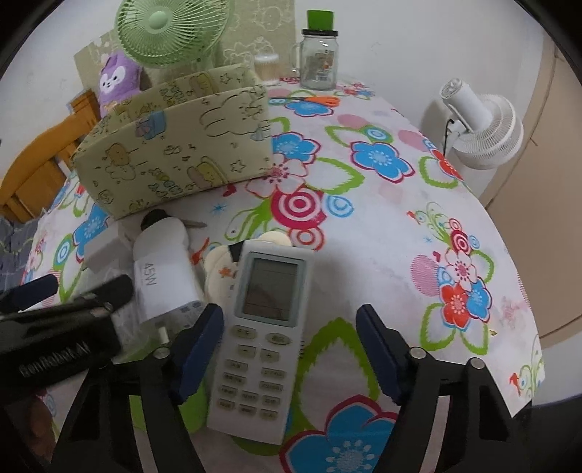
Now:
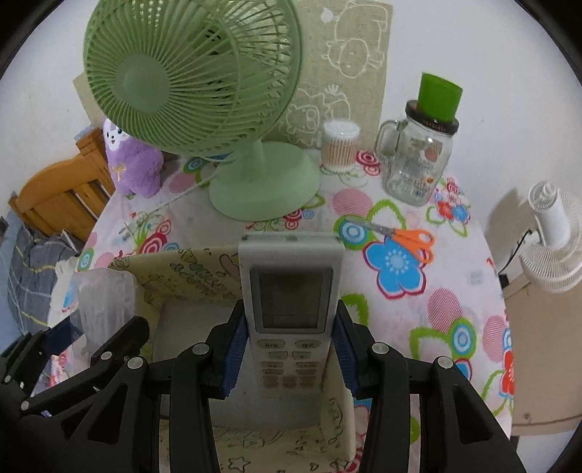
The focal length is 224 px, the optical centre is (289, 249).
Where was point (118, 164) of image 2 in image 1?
[111, 101]
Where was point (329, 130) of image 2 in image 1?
[258, 58]
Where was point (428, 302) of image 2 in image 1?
[338, 118]
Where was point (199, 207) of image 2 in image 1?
hidden
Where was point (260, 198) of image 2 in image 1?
hidden
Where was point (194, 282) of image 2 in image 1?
[172, 104]
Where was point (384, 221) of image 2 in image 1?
[300, 96]
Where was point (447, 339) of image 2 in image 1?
[361, 132]
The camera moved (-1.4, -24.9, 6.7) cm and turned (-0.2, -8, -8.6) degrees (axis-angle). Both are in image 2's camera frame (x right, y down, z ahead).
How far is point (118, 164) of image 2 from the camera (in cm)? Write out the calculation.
Match in image 1: (111, 101)
Lens distortion: too large to triangulate
Depth by eye: about 28.3 cm
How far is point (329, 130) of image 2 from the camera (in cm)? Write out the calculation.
Match in image 1: (258, 58)
Lens distortion: too large to triangulate
Depth by eye: about 28.7 cm
